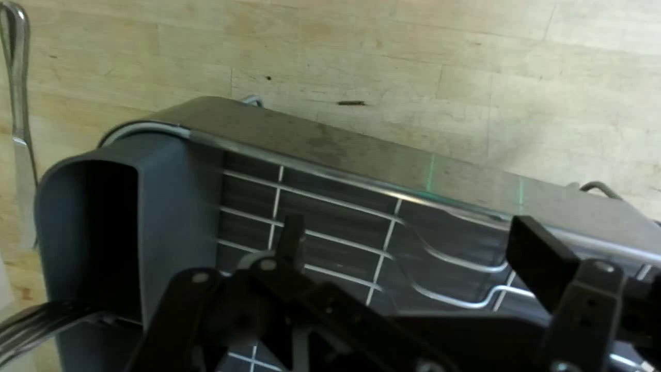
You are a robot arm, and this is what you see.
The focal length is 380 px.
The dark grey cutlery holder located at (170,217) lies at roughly 19.7 centimeters from the camera.
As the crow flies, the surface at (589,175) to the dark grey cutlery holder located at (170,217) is 28.2 centimeters.
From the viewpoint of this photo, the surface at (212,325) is 9.4 centimeters away.
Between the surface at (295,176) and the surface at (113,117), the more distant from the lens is the surface at (113,117).
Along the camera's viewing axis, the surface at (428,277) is 28.7 centimeters out.
